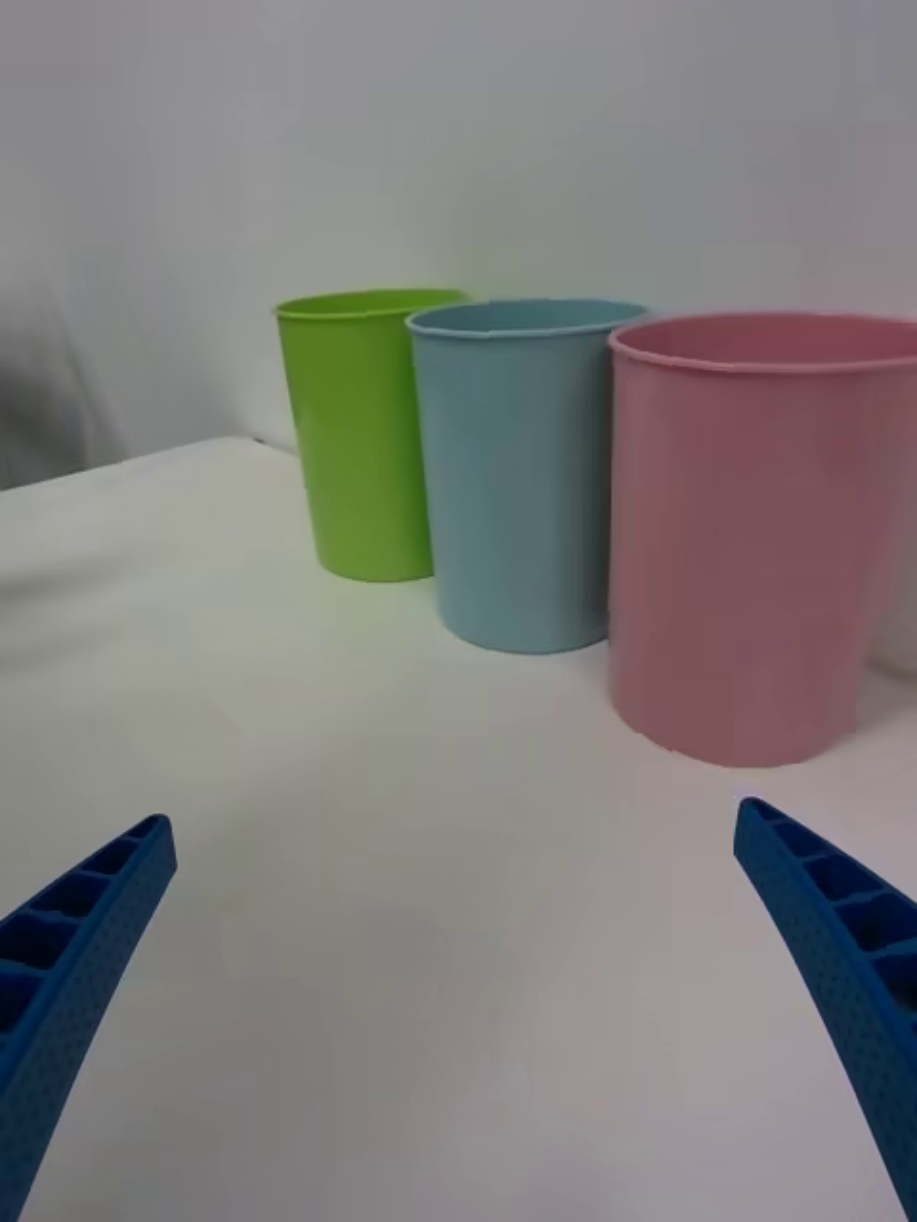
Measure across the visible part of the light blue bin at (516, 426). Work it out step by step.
Actual span: about 26.7 cm
Edge pixels: (526, 300), (526, 652)
Span in the image = 652 - 300 = 352 px
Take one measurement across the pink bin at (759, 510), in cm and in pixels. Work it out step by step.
Actual span: about 26.3 cm
Edge pixels: (763, 316), (763, 764)
Span in the image = 764 - 316 = 448 px
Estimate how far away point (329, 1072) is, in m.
0.287
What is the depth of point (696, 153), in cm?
46.9
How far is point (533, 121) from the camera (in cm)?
54.8
